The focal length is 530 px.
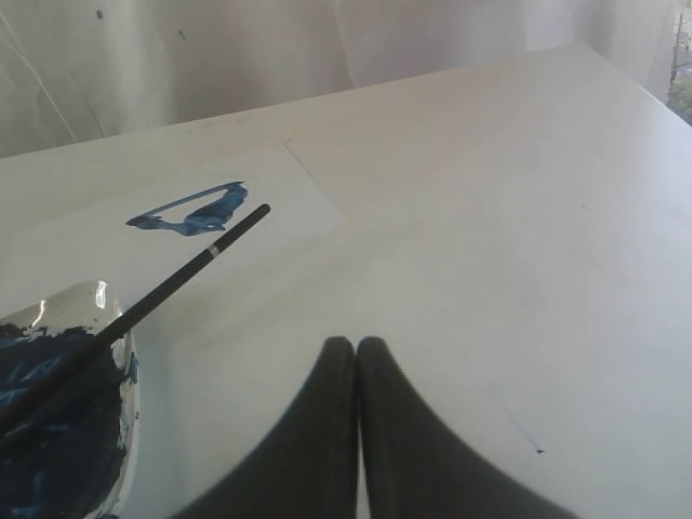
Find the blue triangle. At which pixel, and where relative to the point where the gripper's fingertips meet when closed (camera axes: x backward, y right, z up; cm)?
(195, 211), offset (-40.1, -14.8, 5.8)

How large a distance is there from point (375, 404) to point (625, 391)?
238 mm

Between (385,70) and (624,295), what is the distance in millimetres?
529

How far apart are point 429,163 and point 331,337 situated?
0.22 m

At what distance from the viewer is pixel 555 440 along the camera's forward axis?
0.26 m

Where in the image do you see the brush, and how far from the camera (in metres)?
[177,278], 0.372 metres

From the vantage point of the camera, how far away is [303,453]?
7.5 centimetres

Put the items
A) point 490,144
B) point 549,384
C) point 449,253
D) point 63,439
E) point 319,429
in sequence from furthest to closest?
point 490,144, point 449,253, point 63,439, point 549,384, point 319,429

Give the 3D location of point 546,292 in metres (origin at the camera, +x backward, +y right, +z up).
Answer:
(-0.341, 0.128, -0.036)

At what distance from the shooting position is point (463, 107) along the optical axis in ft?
1.91

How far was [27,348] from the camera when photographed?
0.39 metres

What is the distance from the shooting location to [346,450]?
0.278 feet

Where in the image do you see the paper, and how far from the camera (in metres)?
[287,184], 0.528 metres

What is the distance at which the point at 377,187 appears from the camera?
1.596 ft

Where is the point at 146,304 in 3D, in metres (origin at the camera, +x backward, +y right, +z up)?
(-0.361, -0.134, -0.046)

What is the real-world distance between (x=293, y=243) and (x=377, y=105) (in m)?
0.27

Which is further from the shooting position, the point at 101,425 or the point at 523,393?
the point at 101,425

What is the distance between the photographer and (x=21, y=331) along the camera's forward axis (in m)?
0.41

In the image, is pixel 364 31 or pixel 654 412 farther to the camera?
pixel 364 31

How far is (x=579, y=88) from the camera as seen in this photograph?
1.842 feet
